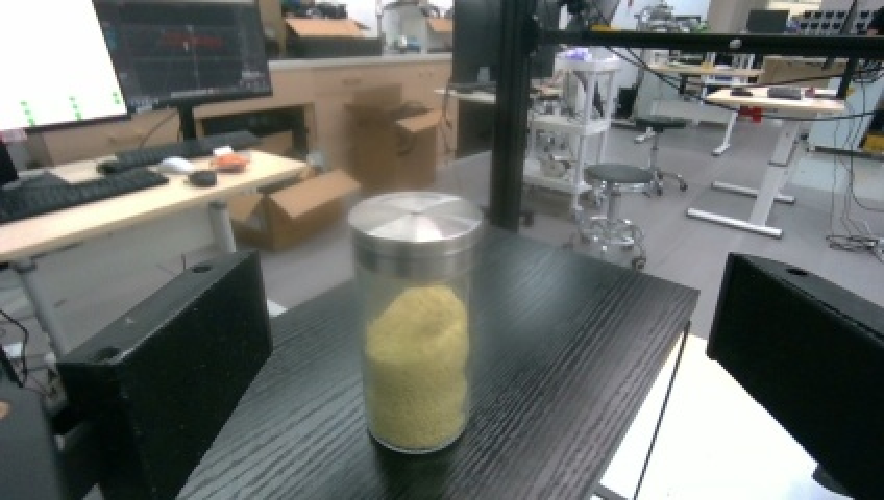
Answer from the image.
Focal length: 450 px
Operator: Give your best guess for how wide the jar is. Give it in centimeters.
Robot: Around 4.0 centimetres, I'd say.
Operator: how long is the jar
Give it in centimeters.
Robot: around 10.7 centimetres
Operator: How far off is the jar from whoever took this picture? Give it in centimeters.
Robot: About 15.2 centimetres from the camera.
